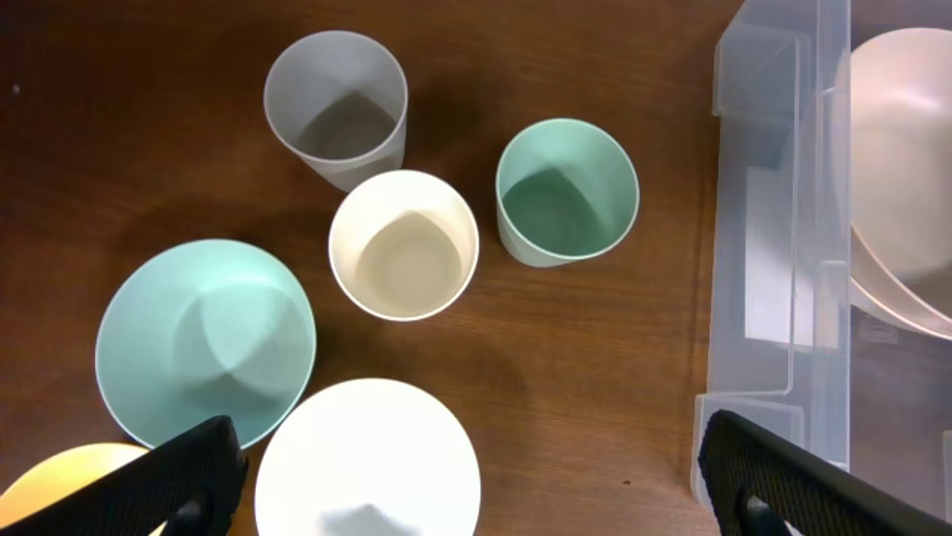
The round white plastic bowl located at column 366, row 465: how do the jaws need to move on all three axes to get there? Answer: Left: 2.7 in, down: 6.6 in, forward: 5.6 in
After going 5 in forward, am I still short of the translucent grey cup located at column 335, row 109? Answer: Yes
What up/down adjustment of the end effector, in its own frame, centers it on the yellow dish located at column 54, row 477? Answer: Down: 5.9 in
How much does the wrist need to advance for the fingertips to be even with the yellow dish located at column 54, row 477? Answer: 4.7 in
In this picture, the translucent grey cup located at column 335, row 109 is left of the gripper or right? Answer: Left
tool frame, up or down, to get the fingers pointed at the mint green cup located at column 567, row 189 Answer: Down
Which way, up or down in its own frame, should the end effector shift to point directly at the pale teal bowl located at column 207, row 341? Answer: Down
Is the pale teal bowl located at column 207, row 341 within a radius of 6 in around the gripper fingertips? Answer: No
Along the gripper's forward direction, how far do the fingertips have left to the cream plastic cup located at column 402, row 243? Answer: 9.0 in
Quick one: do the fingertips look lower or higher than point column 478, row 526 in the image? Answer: Higher
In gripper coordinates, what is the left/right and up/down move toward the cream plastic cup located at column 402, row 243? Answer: Left: 2.0 in, down: 2.2 in
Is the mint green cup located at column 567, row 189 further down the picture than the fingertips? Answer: No
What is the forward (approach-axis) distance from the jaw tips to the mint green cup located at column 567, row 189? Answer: 9.7 in
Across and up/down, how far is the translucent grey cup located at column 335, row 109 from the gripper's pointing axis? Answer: Left: 3.7 in, up: 1.1 in
